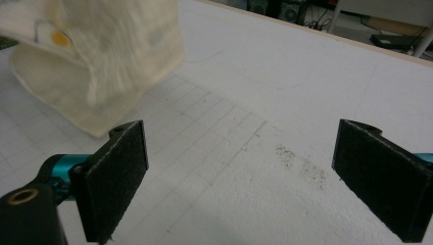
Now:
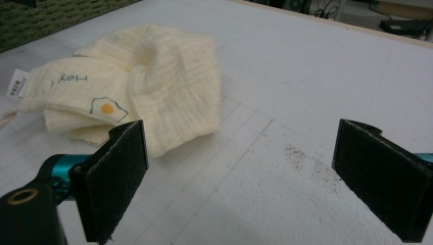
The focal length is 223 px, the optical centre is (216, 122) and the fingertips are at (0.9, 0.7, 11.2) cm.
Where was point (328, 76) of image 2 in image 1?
[318, 83]
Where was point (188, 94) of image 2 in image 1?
[184, 95]
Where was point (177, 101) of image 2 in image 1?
[172, 101]
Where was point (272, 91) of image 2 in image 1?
[265, 95]
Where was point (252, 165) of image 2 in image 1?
[245, 163]
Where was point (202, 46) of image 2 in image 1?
[200, 50]
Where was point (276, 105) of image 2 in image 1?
[269, 108]
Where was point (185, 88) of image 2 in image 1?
[181, 89]
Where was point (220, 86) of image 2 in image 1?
[216, 88]
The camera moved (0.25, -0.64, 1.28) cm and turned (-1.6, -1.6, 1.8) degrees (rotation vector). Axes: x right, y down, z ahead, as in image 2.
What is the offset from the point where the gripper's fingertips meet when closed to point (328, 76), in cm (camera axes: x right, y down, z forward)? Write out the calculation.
In image 1: (318, 83)
Lens distortion: small
Without the rotation = (318, 83) rotated by (1.6, 1.6, -1.8) degrees = (325, 73)
Disparity in x = 325 - 328 = -3 px, too small to triangulate
Estimated depth ≈ 27.3 cm
Right of the camera = (x - centre x) · depth / focal length = (328 - 216) · 27.3 / 223 = 13.7 cm
Down from the camera = (y - centre y) · depth / focal length = (76 - 122) · 27.3 / 223 = -5.6 cm
Offset = (right, down, depth) - fingertips = (13.7, -5.6, 27.3) - (0.9, 0.7, 11.2) = (12.8, -6.3, 16.1) cm
Would the fingertips close on that exact spot? no
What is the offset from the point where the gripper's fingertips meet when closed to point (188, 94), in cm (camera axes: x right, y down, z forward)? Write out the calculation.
In image 1: (184, 95)
Lens distortion: small
Without the rotation = (184, 95) rotated by (1.6, 1.6, -1.8) degrees = (189, 90)
Disparity in y = 90 - 94 = -4 px, too small to triangulate
Estimated depth ≈ 19.2 cm
Right of the camera = (x - centre x) · depth / focal length = (188 - 216) · 19.2 / 223 = -2.4 cm
Down from the camera = (y - centre y) · depth / focal length = (94 - 122) · 19.2 / 223 = -2.4 cm
Offset = (right, down, depth) - fingertips = (-2.4, -2.4, 19.2) - (0.9, 0.7, 11.2) = (-3.3, -3.1, 8.0) cm
Would the fingertips close on that exact spot? no
